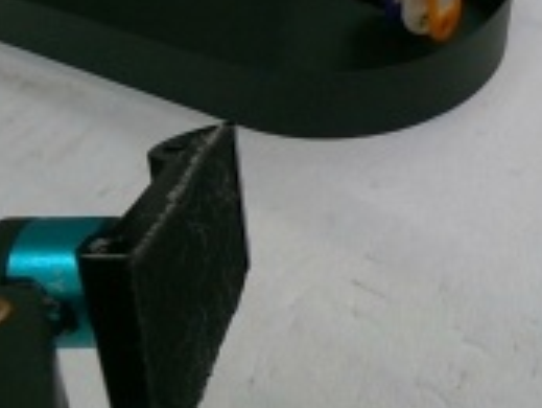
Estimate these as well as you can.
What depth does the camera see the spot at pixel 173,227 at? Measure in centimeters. 8.7
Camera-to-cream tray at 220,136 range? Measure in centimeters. not in view
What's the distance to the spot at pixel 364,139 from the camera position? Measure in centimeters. 25.2
